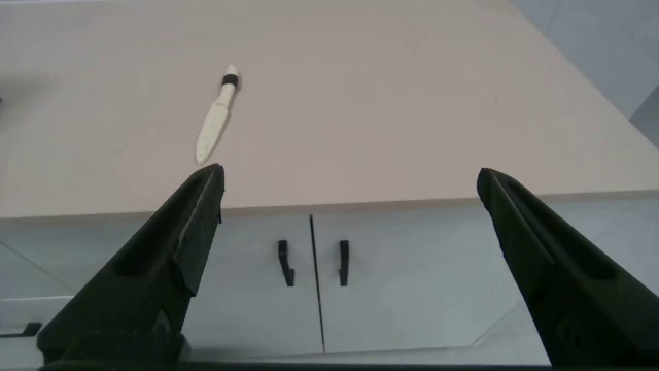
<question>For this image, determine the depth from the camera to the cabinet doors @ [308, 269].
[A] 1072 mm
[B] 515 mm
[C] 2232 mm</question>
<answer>B</answer>
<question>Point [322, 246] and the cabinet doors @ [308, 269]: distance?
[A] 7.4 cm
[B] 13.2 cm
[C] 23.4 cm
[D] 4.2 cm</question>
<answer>A</answer>
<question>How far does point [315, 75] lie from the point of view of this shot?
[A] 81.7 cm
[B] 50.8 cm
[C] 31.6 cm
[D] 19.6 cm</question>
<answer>B</answer>
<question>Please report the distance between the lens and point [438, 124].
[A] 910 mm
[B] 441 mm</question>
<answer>B</answer>
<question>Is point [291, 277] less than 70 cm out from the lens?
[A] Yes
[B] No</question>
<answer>A</answer>
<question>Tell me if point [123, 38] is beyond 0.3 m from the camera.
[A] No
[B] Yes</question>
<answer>B</answer>
